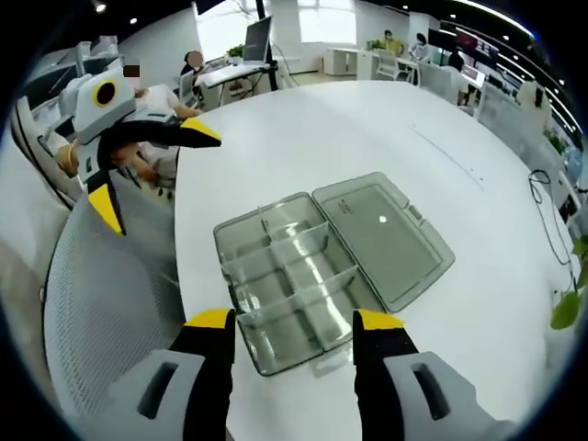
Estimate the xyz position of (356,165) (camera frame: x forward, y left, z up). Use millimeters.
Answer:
(315, -106, 102)

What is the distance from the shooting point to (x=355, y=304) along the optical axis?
186mm

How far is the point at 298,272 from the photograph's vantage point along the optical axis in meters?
0.215

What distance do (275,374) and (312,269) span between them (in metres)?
0.123

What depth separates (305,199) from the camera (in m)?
0.224

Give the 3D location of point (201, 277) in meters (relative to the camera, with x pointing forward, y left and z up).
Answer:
(0.222, 0.119, -0.067)

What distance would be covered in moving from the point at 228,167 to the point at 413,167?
0.354 meters

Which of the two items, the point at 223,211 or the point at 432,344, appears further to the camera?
the point at 223,211

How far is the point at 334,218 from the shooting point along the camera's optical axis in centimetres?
21.8

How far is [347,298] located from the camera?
19.1 cm

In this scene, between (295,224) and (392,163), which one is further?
(392,163)

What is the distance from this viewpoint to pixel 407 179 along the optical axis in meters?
0.287

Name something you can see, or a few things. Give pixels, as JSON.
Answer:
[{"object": "grey mesh chair", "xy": [102, 304]}, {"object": "clear plastic box", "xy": [289, 277]}]

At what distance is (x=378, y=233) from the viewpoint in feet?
0.669

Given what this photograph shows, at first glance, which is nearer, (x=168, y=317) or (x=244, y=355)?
(x=244, y=355)

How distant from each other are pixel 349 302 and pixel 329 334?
0.132 ft

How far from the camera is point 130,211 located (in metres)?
0.224

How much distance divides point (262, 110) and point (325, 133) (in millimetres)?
252
